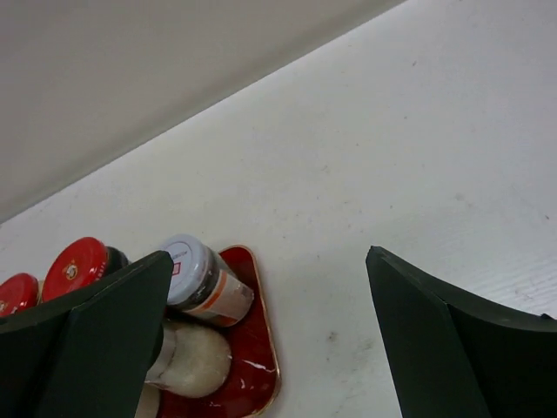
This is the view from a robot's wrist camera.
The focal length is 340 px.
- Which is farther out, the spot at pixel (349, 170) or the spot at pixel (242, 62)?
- the spot at pixel (242, 62)
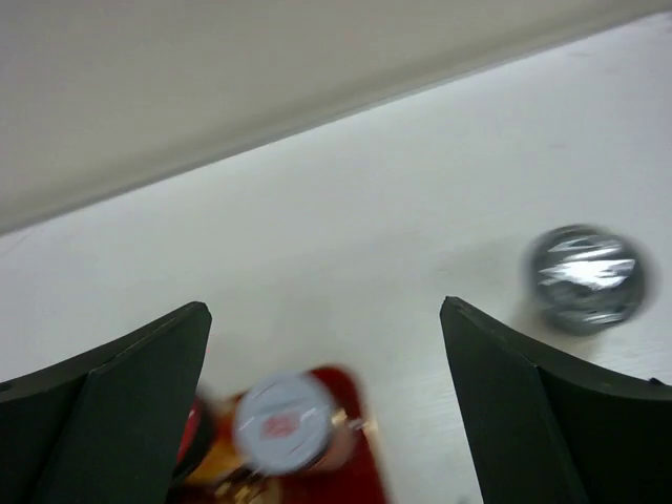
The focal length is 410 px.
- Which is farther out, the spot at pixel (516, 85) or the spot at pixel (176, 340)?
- the spot at pixel (516, 85)
